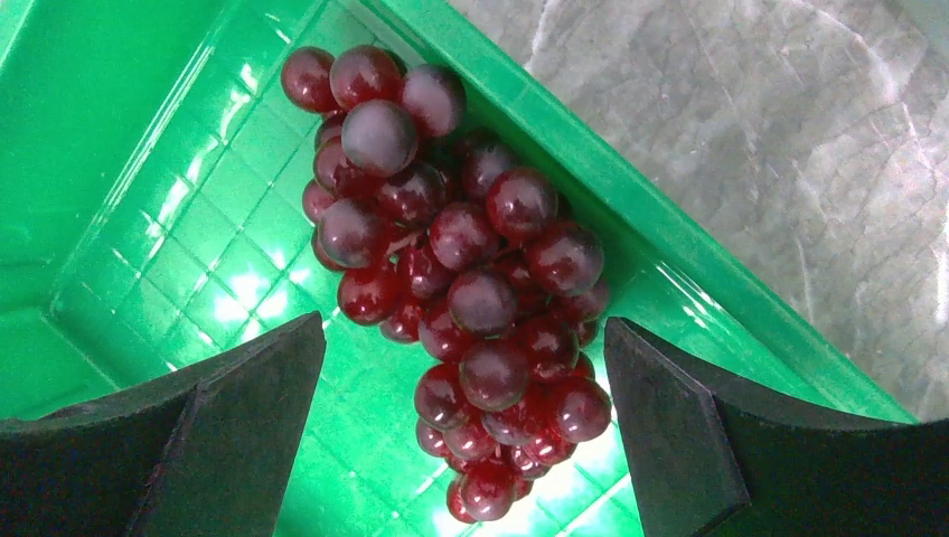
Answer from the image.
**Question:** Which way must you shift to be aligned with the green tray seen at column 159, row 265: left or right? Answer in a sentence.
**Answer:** To bring the tool in line with the green tray seen at column 159, row 265, nudge it left.

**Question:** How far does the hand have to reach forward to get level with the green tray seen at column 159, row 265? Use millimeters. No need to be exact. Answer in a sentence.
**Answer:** The fingertips would draw even with the green tray seen at column 159, row 265 after a forward move of 63 mm.

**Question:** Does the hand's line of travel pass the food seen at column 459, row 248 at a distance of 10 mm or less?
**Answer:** Nope.

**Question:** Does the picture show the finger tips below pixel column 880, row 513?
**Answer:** Nope.

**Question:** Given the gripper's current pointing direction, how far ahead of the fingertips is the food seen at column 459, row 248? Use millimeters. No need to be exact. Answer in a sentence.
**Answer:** Along where the gripper points, the separation between its tips and the food seen at column 459, row 248 is 11 mm.

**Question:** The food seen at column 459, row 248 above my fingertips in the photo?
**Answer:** Yep.

